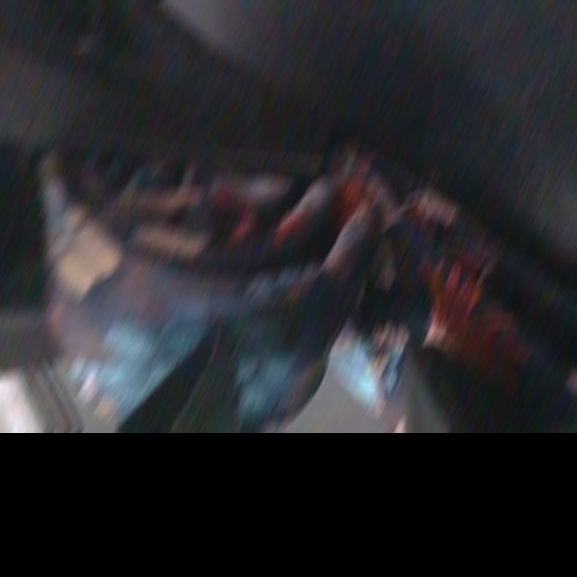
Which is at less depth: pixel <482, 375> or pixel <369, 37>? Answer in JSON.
{"result": "pixel <482, 375>"}
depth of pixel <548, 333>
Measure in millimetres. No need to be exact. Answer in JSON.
{"result_mm": 96}
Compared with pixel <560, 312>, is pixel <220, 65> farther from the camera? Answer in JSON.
{"result": true}
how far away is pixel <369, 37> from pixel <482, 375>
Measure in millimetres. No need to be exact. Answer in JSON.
{"result_mm": 64}
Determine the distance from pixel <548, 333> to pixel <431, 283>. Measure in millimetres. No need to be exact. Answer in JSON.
{"result_mm": 21}
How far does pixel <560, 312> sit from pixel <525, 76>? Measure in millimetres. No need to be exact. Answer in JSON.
{"result_mm": 37}
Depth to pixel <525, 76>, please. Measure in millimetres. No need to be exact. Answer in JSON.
{"result_mm": 89}
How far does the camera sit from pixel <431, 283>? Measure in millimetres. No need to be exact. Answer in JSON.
{"result_mm": 107}
